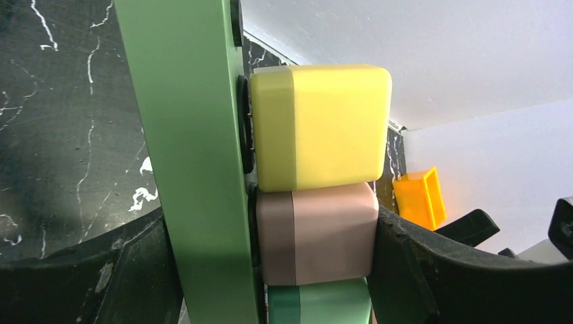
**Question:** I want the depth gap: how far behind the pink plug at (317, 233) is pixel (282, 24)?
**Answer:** 12.6 inches

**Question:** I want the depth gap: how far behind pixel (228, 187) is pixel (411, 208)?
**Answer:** 24.0 inches

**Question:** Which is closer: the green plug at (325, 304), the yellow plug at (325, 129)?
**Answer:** The yellow plug

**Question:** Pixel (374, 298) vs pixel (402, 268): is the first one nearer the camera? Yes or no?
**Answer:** No

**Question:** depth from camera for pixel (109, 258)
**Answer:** 2.8 inches

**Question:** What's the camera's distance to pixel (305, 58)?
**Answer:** 19.3 inches

